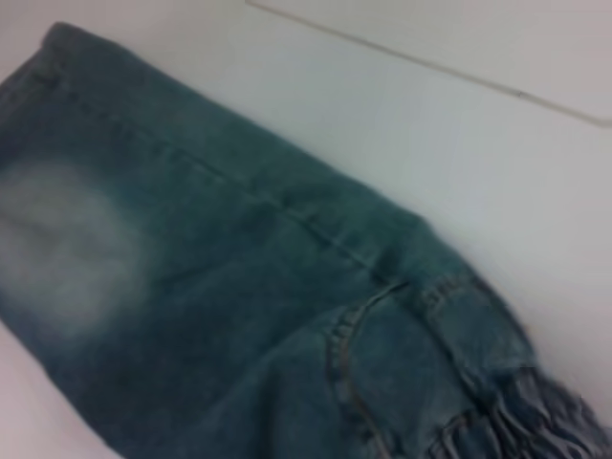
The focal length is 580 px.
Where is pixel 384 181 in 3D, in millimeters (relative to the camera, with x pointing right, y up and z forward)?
(48, 33, 379)

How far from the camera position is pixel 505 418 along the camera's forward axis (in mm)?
262

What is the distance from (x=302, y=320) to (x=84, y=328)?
126mm

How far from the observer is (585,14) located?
0.423 m

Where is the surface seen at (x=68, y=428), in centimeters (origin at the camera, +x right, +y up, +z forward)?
(-13.7, -11.1, 32.8)

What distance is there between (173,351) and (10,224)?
15.8 cm

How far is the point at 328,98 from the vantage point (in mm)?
426

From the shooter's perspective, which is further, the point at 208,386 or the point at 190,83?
the point at 190,83

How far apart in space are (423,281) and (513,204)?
0.089 m

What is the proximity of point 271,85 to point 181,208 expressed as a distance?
127 mm

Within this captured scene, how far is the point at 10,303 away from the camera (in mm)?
355

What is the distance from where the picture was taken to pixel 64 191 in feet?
1.344

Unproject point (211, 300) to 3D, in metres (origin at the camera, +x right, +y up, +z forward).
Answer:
(-0.058, -0.040, 0.335)

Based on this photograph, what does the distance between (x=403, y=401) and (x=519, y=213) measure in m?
0.144

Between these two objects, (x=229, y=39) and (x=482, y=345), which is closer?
(x=482, y=345)

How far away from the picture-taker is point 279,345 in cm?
30.9

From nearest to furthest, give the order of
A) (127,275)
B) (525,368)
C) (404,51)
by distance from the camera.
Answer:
(525,368), (127,275), (404,51)

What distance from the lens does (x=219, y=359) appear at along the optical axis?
31.4 centimetres

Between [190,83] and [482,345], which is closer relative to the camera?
[482,345]

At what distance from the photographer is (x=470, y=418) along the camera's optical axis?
264 mm

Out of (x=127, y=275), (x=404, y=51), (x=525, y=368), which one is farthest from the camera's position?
(x=404, y=51)

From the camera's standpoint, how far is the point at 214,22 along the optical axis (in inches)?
19.49

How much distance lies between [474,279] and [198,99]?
0.805 ft
